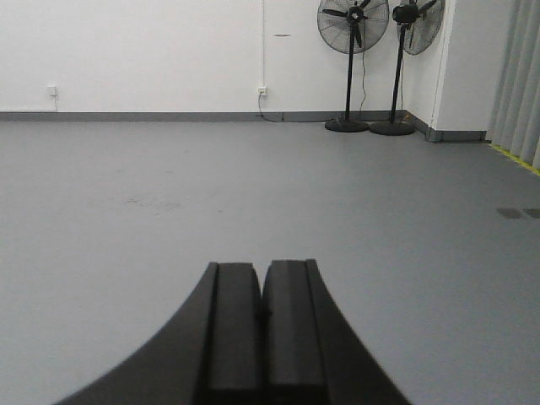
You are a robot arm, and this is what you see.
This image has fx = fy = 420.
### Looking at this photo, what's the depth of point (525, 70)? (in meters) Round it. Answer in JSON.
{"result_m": 2.7}

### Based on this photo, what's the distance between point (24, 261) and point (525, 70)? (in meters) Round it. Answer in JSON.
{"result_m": 3.0}

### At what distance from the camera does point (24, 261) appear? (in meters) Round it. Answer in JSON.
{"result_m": 1.8}

